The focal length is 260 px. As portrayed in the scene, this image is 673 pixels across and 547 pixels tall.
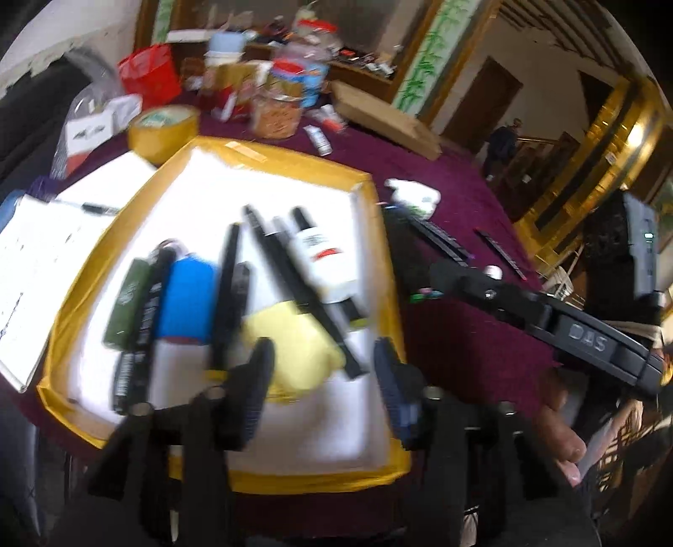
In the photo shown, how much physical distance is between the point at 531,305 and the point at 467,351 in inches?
7.87

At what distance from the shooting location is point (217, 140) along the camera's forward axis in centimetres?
26.6

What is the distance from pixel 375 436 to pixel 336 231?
0.680 ft

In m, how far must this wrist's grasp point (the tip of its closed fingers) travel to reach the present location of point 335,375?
0.06

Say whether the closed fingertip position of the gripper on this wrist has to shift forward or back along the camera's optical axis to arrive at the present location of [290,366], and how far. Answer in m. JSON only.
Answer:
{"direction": "forward", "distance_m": 0.022}

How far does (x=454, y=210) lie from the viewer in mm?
457

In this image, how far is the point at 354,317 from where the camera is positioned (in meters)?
0.20

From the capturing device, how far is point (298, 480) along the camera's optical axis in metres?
0.11

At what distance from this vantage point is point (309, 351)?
164 millimetres

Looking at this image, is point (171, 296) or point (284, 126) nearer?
point (171, 296)

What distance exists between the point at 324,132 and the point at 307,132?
0.05 meters

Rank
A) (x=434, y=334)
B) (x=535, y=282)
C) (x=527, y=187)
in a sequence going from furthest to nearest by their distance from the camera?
1. (x=527, y=187)
2. (x=535, y=282)
3. (x=434, y=334)

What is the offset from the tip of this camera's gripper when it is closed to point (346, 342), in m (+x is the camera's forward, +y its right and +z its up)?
(0.056, 0.017, -0.013)

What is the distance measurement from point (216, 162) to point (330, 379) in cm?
27.8

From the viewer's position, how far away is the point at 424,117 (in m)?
1.17

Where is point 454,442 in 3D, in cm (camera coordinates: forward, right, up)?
(5.3, 3.5, -4.5)

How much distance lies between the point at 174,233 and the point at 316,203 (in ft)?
0.54

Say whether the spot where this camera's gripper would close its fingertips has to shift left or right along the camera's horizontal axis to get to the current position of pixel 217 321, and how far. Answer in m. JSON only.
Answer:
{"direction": "left", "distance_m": 0.072}

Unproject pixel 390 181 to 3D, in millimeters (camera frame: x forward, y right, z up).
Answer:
(384, 107, 150)

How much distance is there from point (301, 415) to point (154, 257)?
0.17 meters

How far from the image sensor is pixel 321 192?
1.035ft

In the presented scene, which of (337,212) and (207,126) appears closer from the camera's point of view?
(337,212)

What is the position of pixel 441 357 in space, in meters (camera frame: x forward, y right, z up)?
(0.239, 0.121, -0.083)

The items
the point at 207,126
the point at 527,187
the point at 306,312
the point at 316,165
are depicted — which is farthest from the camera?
the point at 527,187

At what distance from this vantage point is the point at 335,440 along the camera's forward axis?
15.2 centimetres

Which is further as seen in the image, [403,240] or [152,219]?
[403,240]

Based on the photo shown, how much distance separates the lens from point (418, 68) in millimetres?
988
